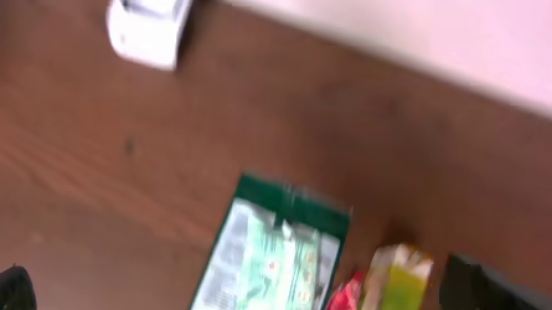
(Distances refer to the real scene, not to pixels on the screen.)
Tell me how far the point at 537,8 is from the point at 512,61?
3.49 inches

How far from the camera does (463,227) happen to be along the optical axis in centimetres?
51.7

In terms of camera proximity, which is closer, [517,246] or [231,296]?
[231,296]

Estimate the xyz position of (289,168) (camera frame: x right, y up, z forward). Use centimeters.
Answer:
(1.5, -1.6, 50.1)

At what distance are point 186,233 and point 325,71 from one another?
291 mm

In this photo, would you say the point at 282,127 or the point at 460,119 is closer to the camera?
the point at 282,127

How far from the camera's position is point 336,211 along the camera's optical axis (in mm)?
489

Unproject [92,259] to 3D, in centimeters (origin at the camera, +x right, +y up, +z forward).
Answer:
(-19.8, -11.3, 41.4)

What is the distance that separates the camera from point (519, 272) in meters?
0.509

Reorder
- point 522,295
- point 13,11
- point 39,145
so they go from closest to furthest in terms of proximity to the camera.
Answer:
point 522,295 < point 39,145 < point 13,11

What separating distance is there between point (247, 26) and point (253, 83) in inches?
3.75

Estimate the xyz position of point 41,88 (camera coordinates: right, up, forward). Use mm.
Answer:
(-296, 84, 473)

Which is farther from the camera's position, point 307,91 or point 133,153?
point 307,91

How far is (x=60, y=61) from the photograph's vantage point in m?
0.492

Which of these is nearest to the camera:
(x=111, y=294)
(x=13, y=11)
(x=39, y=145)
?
(x=111, y=294)

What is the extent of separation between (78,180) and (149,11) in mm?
218

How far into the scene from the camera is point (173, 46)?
0.479 metres

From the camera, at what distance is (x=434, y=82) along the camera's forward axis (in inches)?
23.43

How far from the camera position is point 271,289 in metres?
0.405

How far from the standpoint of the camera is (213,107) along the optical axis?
512mm

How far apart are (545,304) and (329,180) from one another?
431 mm

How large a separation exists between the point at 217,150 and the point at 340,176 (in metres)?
0.155

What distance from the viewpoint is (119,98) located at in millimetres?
490
